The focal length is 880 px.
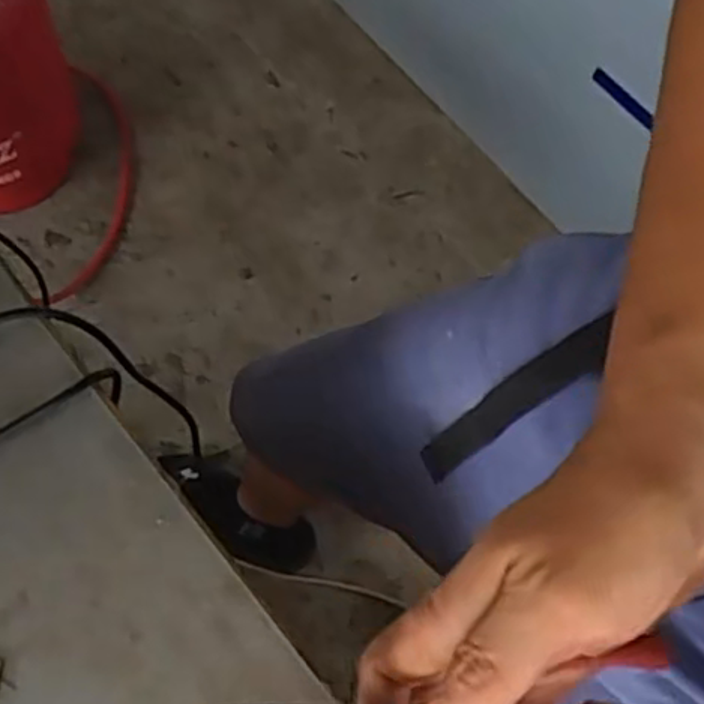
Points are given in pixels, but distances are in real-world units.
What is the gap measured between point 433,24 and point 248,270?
21.28 inches

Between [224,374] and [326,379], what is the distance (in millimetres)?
706

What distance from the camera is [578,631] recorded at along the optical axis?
0.27m

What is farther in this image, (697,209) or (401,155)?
(401,155)

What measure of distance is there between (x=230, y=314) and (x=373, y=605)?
0.48 m

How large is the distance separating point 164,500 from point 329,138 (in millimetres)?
1129

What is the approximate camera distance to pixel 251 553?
47.44 inches

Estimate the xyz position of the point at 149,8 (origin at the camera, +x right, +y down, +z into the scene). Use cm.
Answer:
(-37.1, -62.7, 160.0)

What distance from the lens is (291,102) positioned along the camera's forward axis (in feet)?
5.01

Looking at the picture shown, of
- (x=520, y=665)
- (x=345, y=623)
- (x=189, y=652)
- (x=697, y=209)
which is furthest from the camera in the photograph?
(x=345, y=623)

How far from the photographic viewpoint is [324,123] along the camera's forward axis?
152.6 centimetres

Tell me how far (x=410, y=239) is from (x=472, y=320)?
2.972 feet

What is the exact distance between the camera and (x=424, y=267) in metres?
1.42

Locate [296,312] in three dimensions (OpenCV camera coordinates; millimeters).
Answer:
(-88, -60, 1372)

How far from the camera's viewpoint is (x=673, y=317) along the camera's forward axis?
30.9 centimetres

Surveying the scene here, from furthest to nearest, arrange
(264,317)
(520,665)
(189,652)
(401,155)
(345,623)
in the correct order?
(401,155) > (264,317) > (345,623) > (189,652) > (520,665)

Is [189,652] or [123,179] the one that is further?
[123,179]

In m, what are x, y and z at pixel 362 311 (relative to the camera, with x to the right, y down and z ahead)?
(0.014, -0.063, 1.388)

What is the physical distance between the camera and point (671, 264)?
323 mm

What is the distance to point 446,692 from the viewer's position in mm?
288

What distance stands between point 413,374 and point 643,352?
11.06 inches

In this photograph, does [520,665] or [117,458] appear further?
[117,458]

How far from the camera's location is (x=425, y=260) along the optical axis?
1.43 metres
